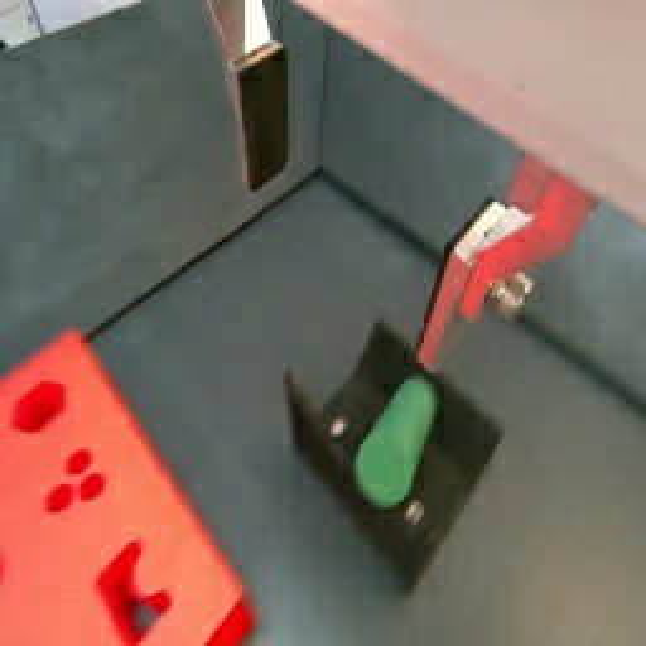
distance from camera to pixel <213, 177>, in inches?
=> 17.7 in from the camera.
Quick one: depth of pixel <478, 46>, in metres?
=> I'd estimate 0.065 m.
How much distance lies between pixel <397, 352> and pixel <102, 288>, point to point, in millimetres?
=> About 293 mm, straight-line.
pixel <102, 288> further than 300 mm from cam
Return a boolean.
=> true
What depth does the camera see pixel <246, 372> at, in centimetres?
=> Looks like 36.5 cm.
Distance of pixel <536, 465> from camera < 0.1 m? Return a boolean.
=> false
